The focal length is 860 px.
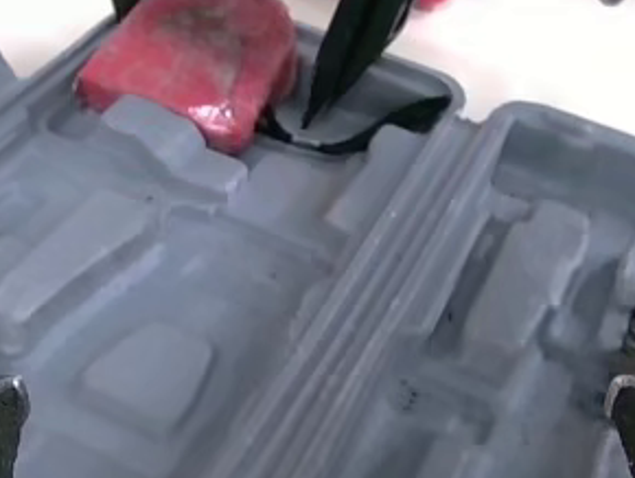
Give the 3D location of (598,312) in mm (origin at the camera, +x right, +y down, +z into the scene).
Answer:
(75, 20, 237)

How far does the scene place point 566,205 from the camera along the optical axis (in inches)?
10.67

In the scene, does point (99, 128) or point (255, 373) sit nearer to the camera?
point (255, 373)

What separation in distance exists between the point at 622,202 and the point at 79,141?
168mm

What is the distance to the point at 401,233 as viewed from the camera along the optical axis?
0.237 m

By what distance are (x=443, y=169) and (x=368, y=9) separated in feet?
0.175

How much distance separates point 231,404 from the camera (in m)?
0.200

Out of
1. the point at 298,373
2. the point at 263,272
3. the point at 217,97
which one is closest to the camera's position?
the point at 298,373

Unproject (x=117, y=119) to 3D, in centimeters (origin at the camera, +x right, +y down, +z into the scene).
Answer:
(-6.1, -3.6, 26.4)

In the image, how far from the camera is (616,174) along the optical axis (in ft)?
0.909

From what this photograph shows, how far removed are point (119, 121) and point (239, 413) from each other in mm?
109

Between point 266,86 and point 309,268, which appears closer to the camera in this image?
point 309,268

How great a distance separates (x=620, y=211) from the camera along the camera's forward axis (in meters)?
0.273

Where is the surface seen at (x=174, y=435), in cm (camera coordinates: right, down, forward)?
(-3.3, 4.4, 19.2)

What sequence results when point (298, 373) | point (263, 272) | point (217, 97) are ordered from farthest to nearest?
point (217, 97), point (263, 272), point (298, 373)

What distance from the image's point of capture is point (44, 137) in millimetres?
264

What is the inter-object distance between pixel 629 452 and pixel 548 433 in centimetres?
10.8

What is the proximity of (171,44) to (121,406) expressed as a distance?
136 mm

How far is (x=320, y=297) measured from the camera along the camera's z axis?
0.728ft

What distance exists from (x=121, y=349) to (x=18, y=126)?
90 mm

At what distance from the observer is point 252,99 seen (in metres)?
0.274

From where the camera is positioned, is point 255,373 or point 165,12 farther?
point 165,12

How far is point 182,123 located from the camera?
26.4 cm
